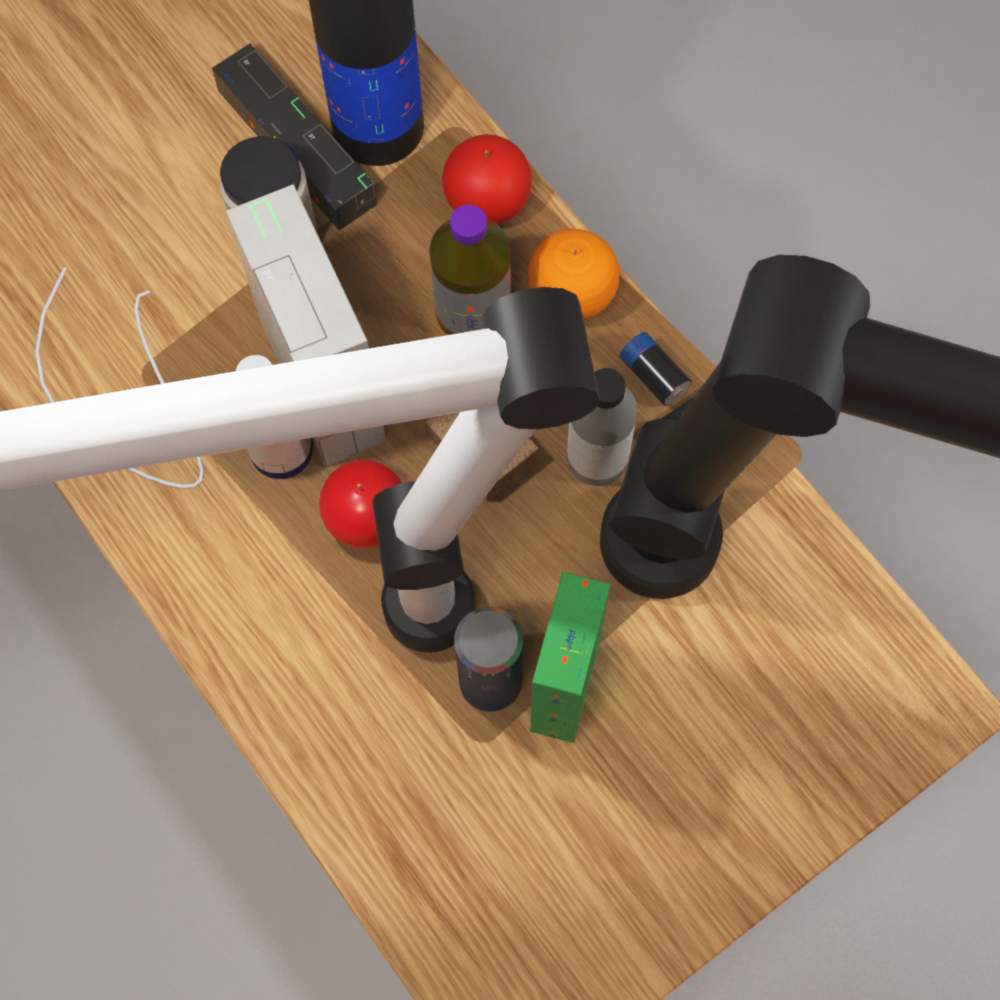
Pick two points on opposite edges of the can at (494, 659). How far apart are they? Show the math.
Actual size ≈ 5.1 cm
Edges: (456, 659), (522, 659)
Size in the image = 522 - 456 = 66 px
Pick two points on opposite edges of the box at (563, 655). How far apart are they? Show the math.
Actual size ≈ 3.9 cm
Edges: (541, 650), (593, 663)
Size in the image = sqrt((593 - 541)^2 + (663 - 650)^2) = 54 px
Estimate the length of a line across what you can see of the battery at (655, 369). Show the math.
Actual size ≈ 6.7 cm
Edges: (629, 341), (680, 396)
Size in the image = sqrt((680 - 629)^2 + (396 - 341)^2) = 75 px
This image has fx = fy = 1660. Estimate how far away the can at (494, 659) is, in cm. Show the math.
Distance = focal length * actual size / size in the image = 1660 * 5.1 / 66 = 128.3 cm
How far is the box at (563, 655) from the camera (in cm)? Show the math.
Distance = focal length * actual size / size in the image = 1660 * 3.9 / 54 = 119.9 cm
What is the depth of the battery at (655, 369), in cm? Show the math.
Distance = focal length * actual size / size in the image = 1660 * 6.7 / 75 = 148.3 cm
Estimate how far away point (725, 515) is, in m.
1.452
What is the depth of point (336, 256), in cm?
154.4
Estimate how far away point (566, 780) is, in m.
1.373
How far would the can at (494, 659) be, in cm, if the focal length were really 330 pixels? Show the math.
Distance = focal length * actual size / size in the image = 330 * 5.1 / 66 = 25.5 cm
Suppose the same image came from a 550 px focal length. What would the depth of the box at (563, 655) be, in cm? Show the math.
Distance = focal length * actual size / size in the image = 550 * 3.9 / 54 = 39.7 cm
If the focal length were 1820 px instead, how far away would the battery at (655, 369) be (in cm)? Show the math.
Distance = focal length * actual size / size in the image = 1820 * 6.7 / 75 = 162.6 cm
